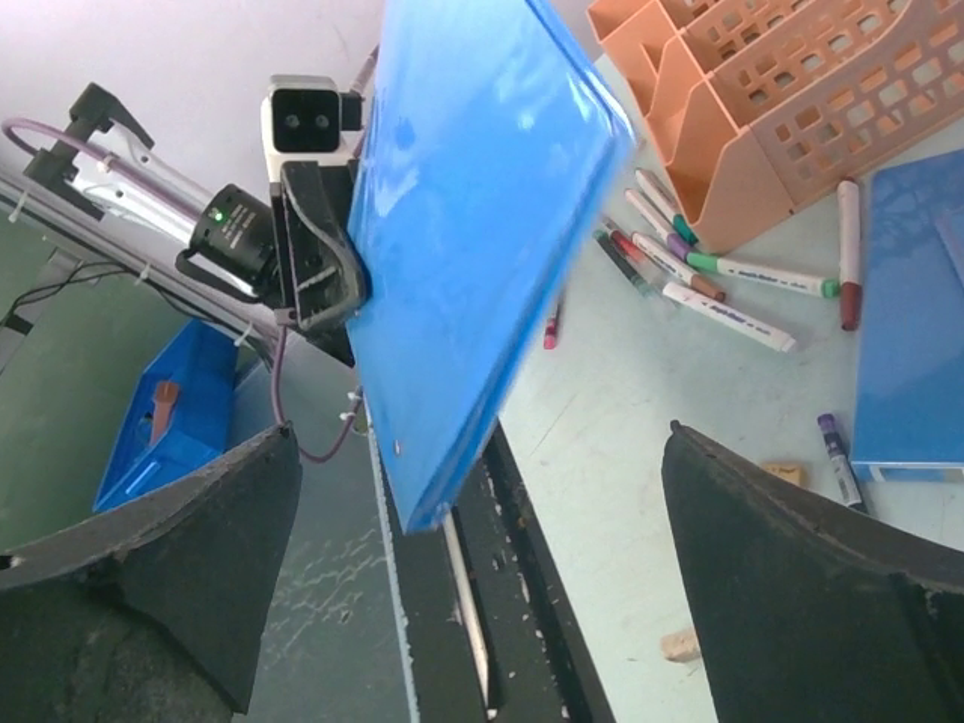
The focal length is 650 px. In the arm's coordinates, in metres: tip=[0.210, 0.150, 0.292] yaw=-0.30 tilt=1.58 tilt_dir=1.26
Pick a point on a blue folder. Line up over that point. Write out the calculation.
Blue folder: at (497, 149)
Spot straight below the gripper: (847, 678)
Error right in the picture: about 0.013 m (measured parallel to the ground, though from here the point appears left of the landing spot)
Error up in the picture: about 0.092 m
Picture right, in the arm's axes = (cos(yaw), sin(yaw)) = (cos(-0.30), sin(-0.30)) = (0.955, -0.296)
Picture up, in the arm's axes = (-sin(yaw), cos(yaw)) = (0.296, 0.955)
Move = error right * picture right + error up * picture up = 0.013 * (0.955, -0.296) + 0.092 * (0.296, 0.955) = (0.040, 0.084) m
New position = tip + move = (0.210, 0.150) + (0.040, 0.084) = (0.250, 0.234) m
Length of the move = sqrt(0.040^2 + 0.084^2) = 0.093 m
Lined up already (within 0.02 m)? 0.093 >= 0.02, so no
